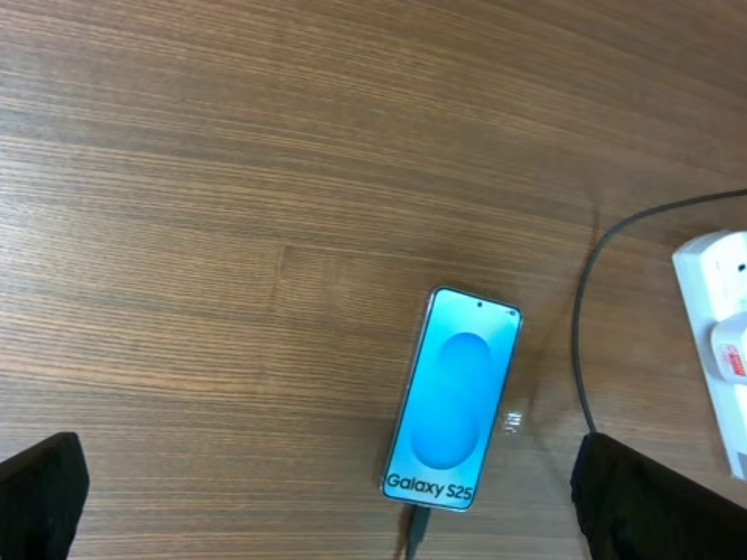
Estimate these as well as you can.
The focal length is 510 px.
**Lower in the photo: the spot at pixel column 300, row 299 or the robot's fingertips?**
The robot's fingertips

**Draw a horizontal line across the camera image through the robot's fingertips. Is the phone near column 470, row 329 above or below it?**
Above

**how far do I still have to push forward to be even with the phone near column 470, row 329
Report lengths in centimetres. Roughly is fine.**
22 centimetres

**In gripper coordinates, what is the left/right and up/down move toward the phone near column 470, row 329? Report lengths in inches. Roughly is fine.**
Right 4 inches, down 4 inches

